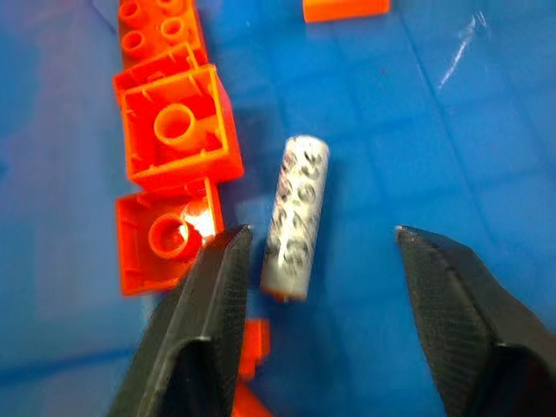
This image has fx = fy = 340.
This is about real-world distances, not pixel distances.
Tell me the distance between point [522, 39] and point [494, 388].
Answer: Measured point to point, point [522, 39] and point [494, 388] are 12.6 centimeters apart.
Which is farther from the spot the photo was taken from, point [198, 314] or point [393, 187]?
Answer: Of point [198, 314] and point [393, 187], the one farther from the camera is point [393, 187].
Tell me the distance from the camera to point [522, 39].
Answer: From where the picture was taken, point [522, 39] is about 12.6 centimeters away.
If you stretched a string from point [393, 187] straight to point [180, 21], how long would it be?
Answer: The real-world distance between point [393, 187] and point [180, 21] is approximately 10.4 centimeters.
